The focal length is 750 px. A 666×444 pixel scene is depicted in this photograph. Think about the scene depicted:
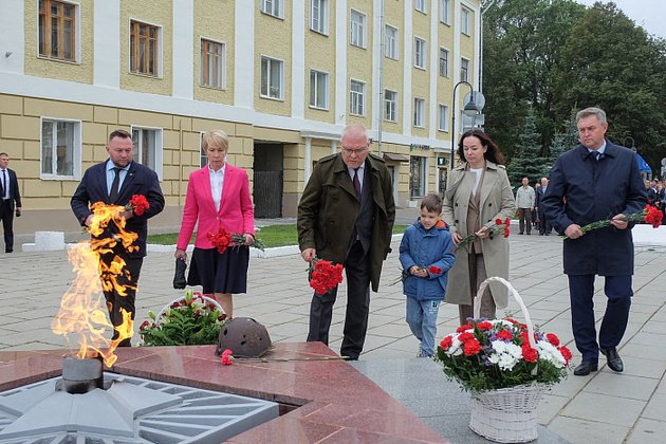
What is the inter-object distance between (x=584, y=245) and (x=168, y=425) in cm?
359

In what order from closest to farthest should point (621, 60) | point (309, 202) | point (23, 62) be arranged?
1. point (309, 202)
2. point (23, 62)
3. point (621, 60)

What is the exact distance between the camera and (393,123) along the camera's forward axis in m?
32.7

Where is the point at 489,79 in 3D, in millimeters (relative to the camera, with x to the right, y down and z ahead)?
(11032, -9992, 52781)

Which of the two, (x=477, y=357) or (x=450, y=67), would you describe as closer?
(x=477, y=357)

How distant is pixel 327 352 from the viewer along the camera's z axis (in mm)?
4688

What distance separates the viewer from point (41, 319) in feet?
24.8

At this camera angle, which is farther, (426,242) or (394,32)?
(394,32)

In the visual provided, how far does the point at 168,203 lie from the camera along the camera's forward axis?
20.9m

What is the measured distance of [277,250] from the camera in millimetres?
14461

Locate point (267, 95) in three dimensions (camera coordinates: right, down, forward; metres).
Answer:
(-2.17, -4.21, 25.03)

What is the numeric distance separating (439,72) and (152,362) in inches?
1302

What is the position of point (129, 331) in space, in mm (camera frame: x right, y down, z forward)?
(-1233, 663, 4551)

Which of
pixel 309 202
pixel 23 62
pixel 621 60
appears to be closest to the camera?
pixel 309 202

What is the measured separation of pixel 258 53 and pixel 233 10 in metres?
1.82

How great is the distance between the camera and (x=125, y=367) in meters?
4.14

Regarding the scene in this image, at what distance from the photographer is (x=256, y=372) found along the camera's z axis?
412 centimetres

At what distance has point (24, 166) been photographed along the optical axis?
56.0 ft

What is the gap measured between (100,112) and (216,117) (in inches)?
166

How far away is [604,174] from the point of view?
18.5ft

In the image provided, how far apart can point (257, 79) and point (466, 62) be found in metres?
17.5

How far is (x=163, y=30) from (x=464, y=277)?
16.6 metres

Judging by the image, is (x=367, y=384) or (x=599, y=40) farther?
(x=599, y=40)
